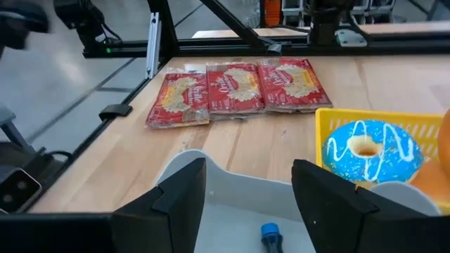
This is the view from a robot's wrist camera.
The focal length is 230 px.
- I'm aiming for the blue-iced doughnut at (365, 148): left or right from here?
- right
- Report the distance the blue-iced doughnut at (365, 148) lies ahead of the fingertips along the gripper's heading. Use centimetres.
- Close to 10.2 cm.
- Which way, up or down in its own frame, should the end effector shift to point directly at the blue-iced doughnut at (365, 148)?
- It's down in the gripper's frame.
